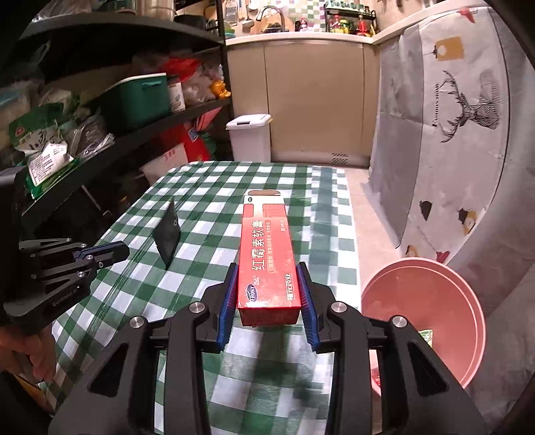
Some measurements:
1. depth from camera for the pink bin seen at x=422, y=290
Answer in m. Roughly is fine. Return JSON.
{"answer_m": 0.29}
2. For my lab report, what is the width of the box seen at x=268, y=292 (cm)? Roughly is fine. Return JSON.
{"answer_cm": 3}
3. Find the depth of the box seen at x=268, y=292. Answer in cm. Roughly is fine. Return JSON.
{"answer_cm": 11}
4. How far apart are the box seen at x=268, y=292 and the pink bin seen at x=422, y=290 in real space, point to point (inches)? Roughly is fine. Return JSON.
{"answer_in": 14}
